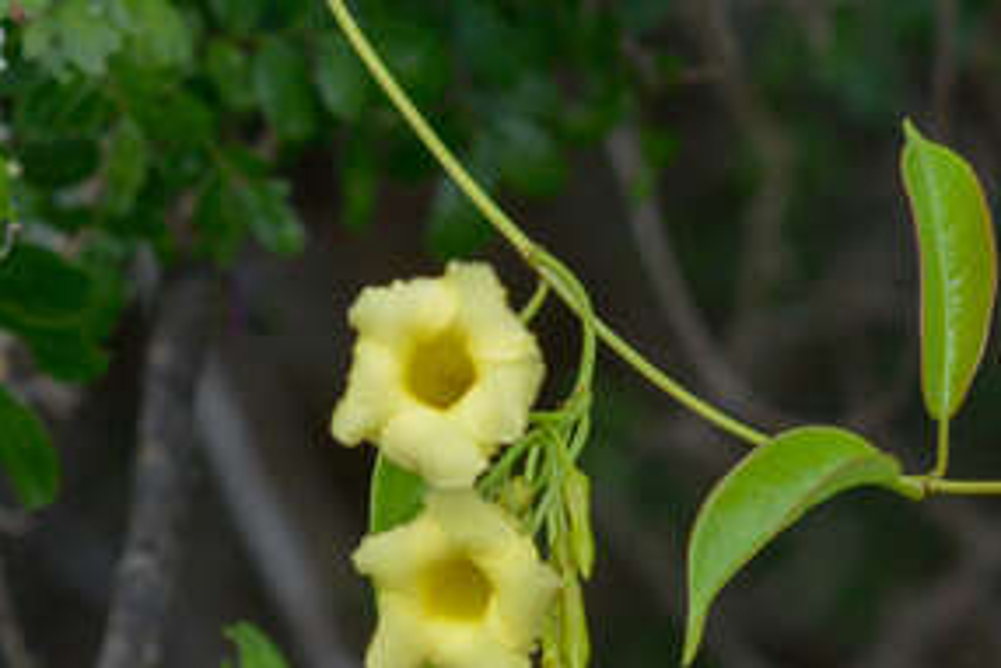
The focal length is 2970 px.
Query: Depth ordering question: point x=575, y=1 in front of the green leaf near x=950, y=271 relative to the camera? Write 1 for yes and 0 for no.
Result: 0
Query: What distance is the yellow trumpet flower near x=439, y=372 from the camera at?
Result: The camera is 55.7 centimeters from the yellow trumpet flower near x=439, y=372.
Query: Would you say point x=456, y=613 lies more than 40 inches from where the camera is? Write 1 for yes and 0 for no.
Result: 0
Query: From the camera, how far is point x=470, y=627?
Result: The depth is 55.3 centimeters.
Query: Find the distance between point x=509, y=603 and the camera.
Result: Close to 54.7 centimeters.
